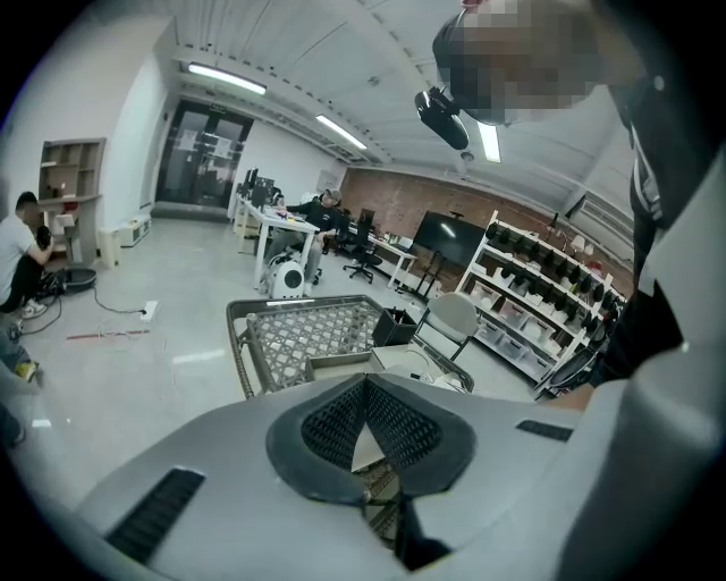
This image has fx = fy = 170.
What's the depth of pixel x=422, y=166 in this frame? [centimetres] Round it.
Roughly 335 centimetres

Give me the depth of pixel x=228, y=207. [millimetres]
Roughly 3395 millimetres

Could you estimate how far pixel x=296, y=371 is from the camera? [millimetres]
Roughly 361 millimetres

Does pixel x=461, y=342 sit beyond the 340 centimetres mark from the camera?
No

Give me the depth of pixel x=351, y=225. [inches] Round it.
Roughly 164 inches

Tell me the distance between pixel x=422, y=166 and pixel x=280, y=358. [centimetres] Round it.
Roughly 454 centimetres

